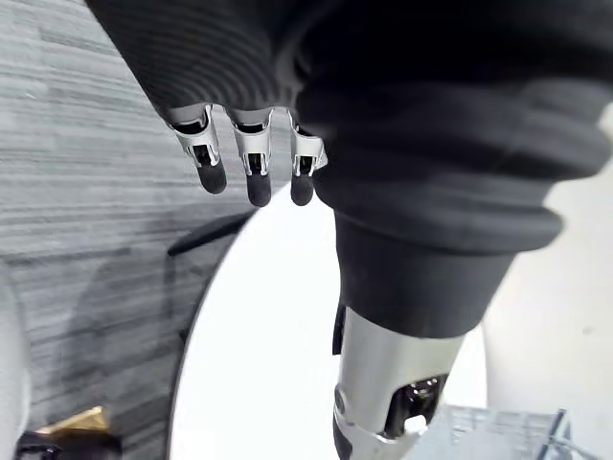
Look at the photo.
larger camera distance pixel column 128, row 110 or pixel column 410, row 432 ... Pixel column 128, row 110.
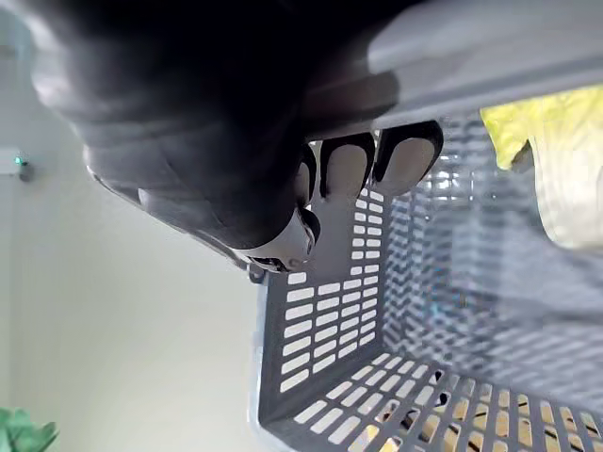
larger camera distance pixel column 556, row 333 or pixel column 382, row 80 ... Pixel column 556, row 333.
